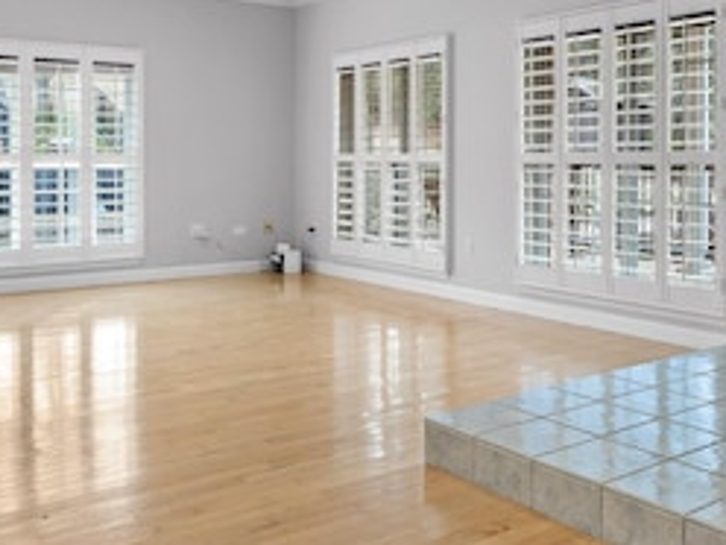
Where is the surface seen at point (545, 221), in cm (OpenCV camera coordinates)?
(126, -35, 611)

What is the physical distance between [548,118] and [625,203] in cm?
91

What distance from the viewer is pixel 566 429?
325 cm

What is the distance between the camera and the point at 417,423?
386cm

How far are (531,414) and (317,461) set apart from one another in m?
0.79

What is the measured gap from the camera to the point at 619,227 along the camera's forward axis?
5.49m

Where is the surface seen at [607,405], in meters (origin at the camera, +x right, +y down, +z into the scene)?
(0.97, 0.52, 3.54)

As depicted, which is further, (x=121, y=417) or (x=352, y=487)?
(x=121, y=417)

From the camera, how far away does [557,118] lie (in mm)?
5869

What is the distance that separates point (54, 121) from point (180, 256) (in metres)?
1.59

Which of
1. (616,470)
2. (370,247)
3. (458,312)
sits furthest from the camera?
(370,247)

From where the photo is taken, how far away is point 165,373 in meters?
4.99

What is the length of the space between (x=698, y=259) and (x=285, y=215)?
16.7ft

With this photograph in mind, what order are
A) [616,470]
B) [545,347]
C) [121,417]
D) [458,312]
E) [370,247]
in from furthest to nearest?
[370,247] → [458,312] → [545,347] → [121,417] → [616,470]

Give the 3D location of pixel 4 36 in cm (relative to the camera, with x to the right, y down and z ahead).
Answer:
(-283, -195, 787)

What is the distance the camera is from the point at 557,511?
283cm

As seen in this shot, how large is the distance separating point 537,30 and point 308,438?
3464 millimetres

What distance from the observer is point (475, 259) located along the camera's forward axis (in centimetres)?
686

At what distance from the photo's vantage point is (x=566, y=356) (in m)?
4.91

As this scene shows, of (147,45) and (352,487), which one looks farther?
(147,45)

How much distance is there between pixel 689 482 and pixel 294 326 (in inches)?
149

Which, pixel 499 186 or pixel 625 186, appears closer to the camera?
pixel 625 186

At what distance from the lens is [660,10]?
5028 millimetres
